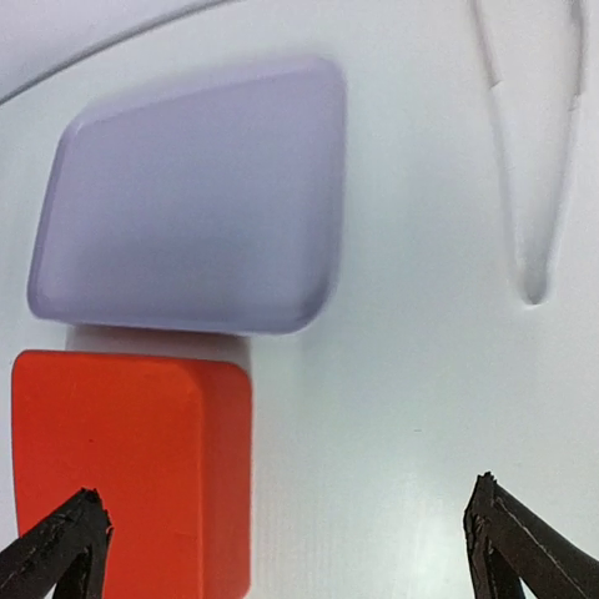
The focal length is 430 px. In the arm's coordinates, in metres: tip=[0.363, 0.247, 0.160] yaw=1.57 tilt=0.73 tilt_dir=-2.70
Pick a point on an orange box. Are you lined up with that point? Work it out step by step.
Orange box: at (112, 449)
Going straight down, the gripper lands at: (385, 432)
Gap right in the picture ≈ -0.157 m
Gap up in the picture ≈ -0.011 m
Picture right, in the arm's axes = (cos(yaw), sin(yaw)) = (cos(1.57), sin(1.57)) = (0.001, 1.000)
Picture up, in the arm's axes = (-sin(yaw), cos(yaw)) = (-1.000, 0.001)
Move = gap right × picture right + gap up × picture up = -0.157 × (0.001, 1.000) + (-0.011) × (-1.000, 0.001) = (0.011, -0.157) m
Target = tip + move = (0.363, 0.247) + (0.011, -0.157) = (0.374, 0.090) m
Length of the move = √(0.011² + (-0.157)²) = 0.157 m
Lined up (within 0.02 m)? 0.157 ≥ 0.02, so no
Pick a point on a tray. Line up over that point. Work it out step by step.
Tray: at (191, 200)
Going straight down, the gripper lands at: (385, 432)
Gap right in the picture ≈ -0.140 m
Gap up in the picture ≈ 0.173 m
Picture right, in the arm's axes = (cos(yaw), sin(yaw)) = (cos(1.57), sin(1.57)) = (0.001, 1.000)
Picture up, in the arm's axes = (-sin(yaw), cos(yaw)) = (-1.000, 0.001)
Move = gap right × picture right + gap up × picture up = -0.140 × (0.001, 1.000) + 0.173 × (-1.000, 0.001) = (-0.173, -0.140) m
Target = tip + move = (0.363, 0.247) + (-0.173, -0.140) = (0.190, 0.107) m
Length of the move = √((-0.173)² + (-0.140)²) = 0.223 m
Already lined up (within 0.02 m)? 0.223 ≥ 0.02, so no
